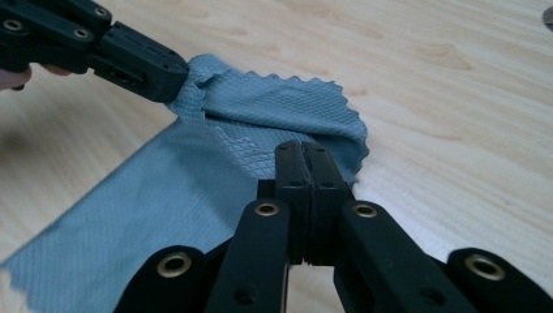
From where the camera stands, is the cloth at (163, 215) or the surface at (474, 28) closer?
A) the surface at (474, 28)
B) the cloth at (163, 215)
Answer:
B)
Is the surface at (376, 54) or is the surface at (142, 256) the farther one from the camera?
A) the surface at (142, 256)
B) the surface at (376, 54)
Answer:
B)
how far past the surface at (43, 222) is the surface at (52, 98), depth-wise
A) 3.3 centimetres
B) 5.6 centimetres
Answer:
B)
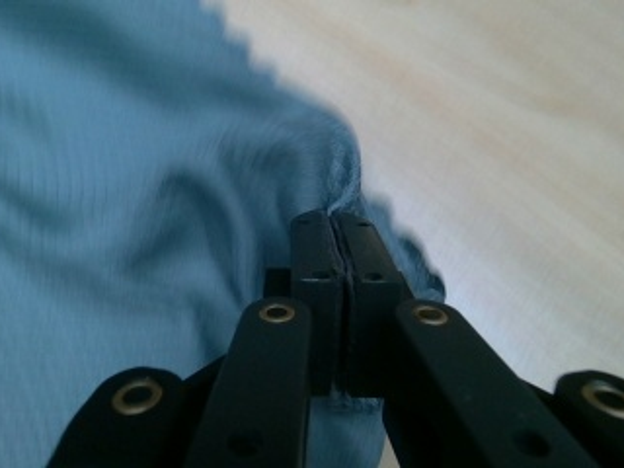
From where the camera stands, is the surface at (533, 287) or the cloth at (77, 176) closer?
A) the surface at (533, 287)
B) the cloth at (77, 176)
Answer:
B)
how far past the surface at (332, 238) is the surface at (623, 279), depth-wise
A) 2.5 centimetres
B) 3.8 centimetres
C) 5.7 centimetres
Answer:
B)
